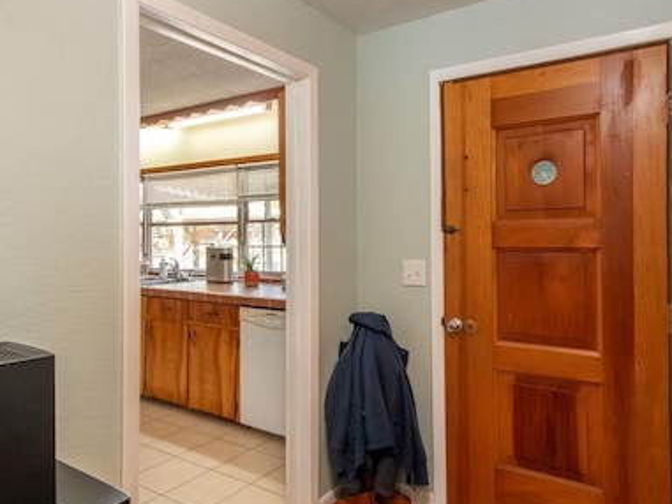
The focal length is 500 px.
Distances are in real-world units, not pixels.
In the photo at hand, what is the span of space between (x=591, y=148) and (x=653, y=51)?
1.29 feet

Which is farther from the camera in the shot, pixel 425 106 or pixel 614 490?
pixel 425 106

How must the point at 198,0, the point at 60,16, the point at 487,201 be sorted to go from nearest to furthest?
the point at 60,16
the point at 198,0
the point at 487,201

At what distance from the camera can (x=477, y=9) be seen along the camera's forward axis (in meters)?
2.13

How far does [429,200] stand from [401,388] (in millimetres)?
847

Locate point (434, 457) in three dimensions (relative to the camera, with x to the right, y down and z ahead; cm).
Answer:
(45, 93, 228)

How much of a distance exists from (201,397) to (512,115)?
8.94ft

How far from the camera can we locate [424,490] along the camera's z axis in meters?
2.32

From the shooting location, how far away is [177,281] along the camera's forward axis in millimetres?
4498

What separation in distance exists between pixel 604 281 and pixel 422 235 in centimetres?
78

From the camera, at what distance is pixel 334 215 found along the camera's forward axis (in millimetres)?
2356

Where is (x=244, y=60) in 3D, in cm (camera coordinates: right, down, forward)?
(-35, -75, 197)

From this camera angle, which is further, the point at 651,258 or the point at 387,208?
the point at 387,208

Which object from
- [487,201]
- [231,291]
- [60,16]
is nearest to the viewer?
[60,16]

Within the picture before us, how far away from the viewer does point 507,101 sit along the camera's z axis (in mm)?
2041

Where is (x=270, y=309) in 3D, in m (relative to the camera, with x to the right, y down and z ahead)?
(-0.38, 0.34, 3.07)

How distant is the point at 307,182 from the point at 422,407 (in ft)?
3.78

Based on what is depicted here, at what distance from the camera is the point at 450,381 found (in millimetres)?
2233

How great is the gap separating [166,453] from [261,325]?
911mm

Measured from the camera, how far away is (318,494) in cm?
229

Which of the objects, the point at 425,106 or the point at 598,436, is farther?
the point at 425,106

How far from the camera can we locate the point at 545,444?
79.4 inches

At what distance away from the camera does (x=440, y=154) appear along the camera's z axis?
2222 millimetres
